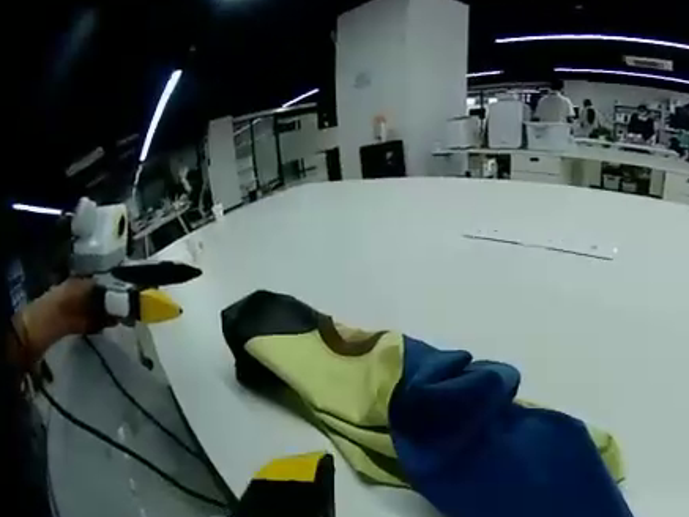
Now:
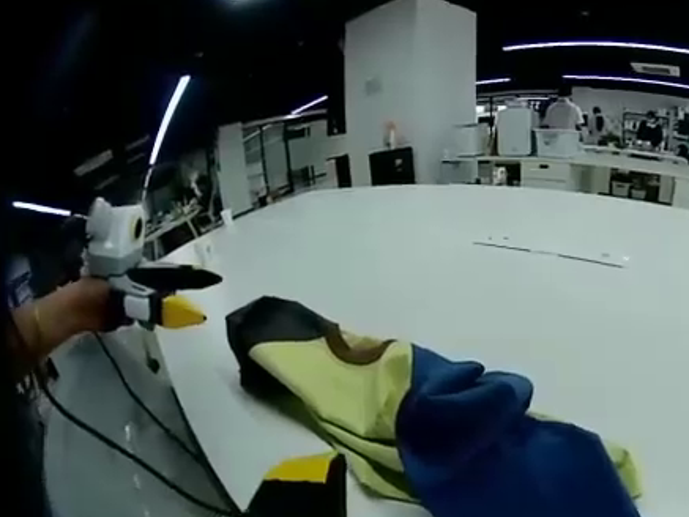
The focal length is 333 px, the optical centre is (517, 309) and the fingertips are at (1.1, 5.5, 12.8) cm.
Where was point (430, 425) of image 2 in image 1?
[421, 412]
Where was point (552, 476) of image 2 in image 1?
[540, 461]
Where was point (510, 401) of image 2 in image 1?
[497, 388]
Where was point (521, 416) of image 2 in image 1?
[508, 404]
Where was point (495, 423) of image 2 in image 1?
[484, 410]
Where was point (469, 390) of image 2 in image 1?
[458, 377]
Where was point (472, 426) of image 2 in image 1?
[461, 413]
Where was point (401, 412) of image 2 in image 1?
[393, 400]
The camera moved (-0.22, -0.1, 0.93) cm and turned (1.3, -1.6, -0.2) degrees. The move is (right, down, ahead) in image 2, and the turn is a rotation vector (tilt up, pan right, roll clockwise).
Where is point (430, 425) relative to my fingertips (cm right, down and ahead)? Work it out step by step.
Same point in image 1: (421, 412)
Lens distortion: small
Corrected for the turn = (421, 412) rotated by (-1.3, 1.6, 0.2) degrees = (430, 419)
Parallax in y = 419 - 425 = -6 px, too small to triangulate
Estimated depth: about 18.9 cm
Right of the camera: about -5.3 cm
Down from the camera: about 7.1 cm
Offset = (right, down, depth) - fingertips = (-5.3, 7.1, 18.9) - (1.1, 5.5, 12.8) = (-6.4, 1.6, 6.1) cm
Between the fingers? no
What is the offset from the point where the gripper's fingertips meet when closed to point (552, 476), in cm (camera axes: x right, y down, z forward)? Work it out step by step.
Same point in image 1: (540, 461)
Lens distortion: too large to triangulate
Estimated depth: about 20.0 cm
Right of the camera: about 2.3 cm
Down from the camera: about 11.1 cm
Offset = (right, down, depth) - fingertips = (2.3, 11.1, 20.0) - (1.1, 5.5, 12.8) = (1.2, 5.6, 7.2) cm
Between the fingers? no
